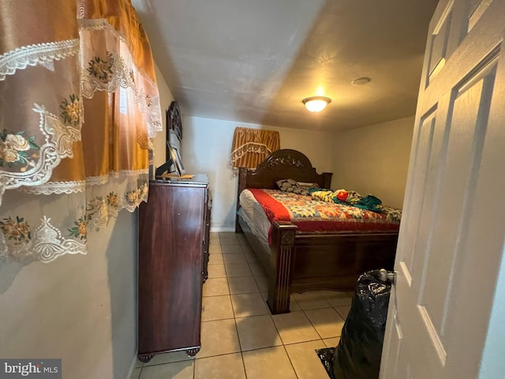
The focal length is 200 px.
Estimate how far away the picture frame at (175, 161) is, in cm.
179.8
